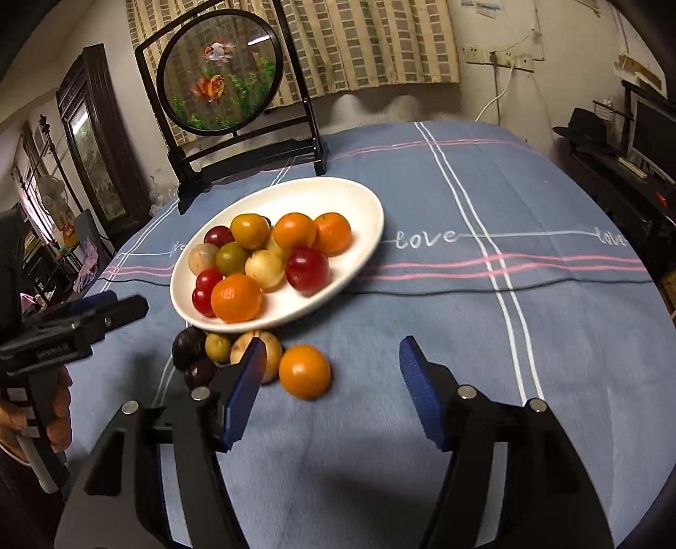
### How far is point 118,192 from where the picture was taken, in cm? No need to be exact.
Point 118,192 sits about 113 cm away.

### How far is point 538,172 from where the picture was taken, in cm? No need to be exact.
Point 538,172 sits about 29 cm away.

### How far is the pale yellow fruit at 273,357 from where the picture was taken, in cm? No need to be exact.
The pale yellow fruit at 273,357 sits about 18 cm away.

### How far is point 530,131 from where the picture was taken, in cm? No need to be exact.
Point 530,131 sits about 79 cm away.

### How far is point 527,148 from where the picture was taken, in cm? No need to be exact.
Point 527,148 sits about 36 cm away.

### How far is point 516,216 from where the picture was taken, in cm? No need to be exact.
Point 516,216 sits about 24 cm away.

